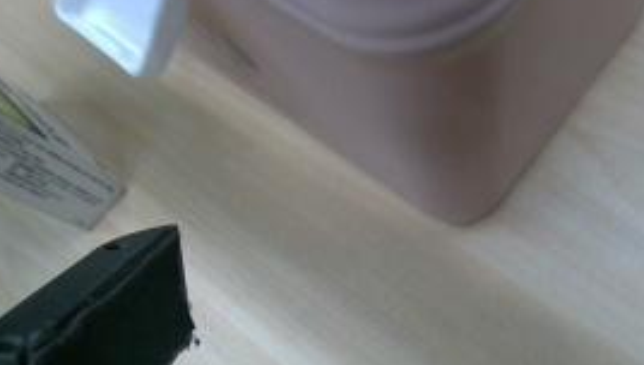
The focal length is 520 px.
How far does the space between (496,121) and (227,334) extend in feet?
0.484

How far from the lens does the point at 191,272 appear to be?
9.67 inches

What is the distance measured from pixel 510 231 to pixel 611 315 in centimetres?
5.0

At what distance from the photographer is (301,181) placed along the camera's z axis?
24.7cm

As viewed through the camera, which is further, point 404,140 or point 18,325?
point 404,140

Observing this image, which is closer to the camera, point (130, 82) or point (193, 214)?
point (193, 214)

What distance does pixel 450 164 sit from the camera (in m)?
0.162

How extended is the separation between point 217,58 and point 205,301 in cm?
11.3

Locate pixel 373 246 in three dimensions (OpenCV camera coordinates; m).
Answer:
(0.023, 0.027, 0.223)

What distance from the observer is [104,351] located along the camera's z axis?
0.071 metres

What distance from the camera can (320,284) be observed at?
0.734 ft

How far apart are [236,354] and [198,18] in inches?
5.42

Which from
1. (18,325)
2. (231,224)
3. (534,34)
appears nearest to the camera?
(18,325)

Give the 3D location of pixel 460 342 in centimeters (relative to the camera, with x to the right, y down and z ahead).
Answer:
(5.4, 6.2, 19.5)

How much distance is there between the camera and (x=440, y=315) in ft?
0.662

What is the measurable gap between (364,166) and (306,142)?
1.51 inches

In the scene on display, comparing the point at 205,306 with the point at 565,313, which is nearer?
the point at 565,313

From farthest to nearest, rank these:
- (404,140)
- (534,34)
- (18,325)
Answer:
1. (404,140)
2. (534,34)
3. (18,325)

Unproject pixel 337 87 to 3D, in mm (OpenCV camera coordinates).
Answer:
(5, -28, 155)

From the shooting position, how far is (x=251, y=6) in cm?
14.9

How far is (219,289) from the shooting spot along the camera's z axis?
238 millimetres

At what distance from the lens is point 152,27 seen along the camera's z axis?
181 mm

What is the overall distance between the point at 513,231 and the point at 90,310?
0.174 metres
